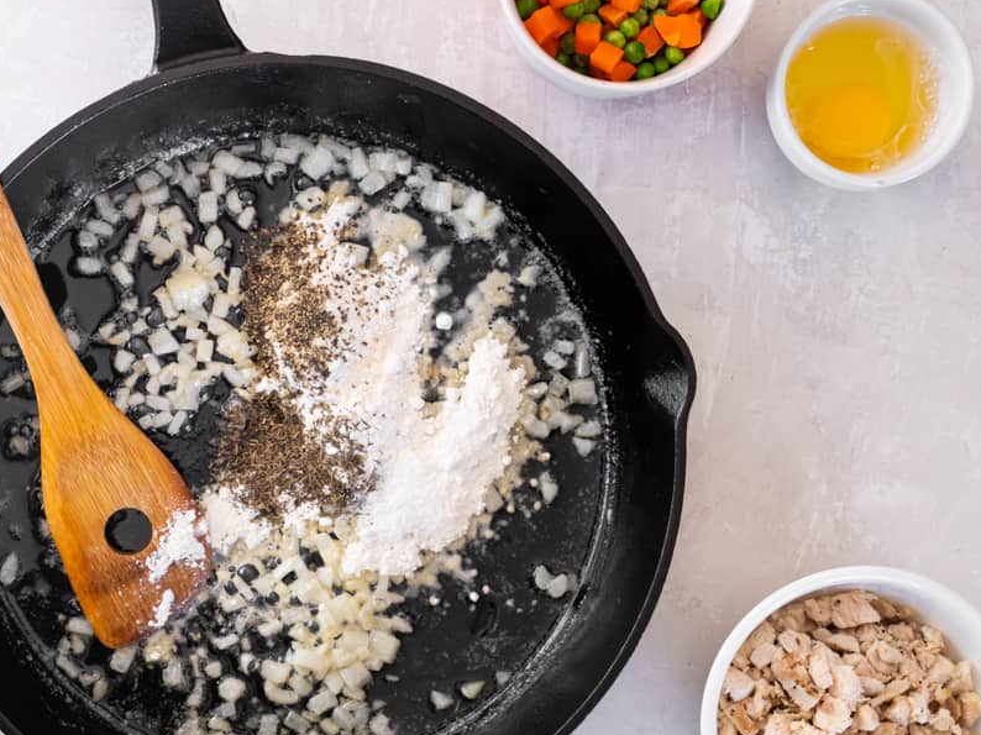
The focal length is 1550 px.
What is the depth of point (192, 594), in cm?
59.2
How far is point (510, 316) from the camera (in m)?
0.606
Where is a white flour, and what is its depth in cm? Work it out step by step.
Pixel: (392, 400)
Edge pixels: (389, 216), (400, 572)
Size in the image = sqrt((400 - 389)^2 + (572 - 216)^2) = 356 px
Physical size ≈ 13.4 cm
Distance = focal length * physical size / size in the image = 1550 * 13.4 / 356 = 58.3 cm
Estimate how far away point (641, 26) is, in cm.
59.1
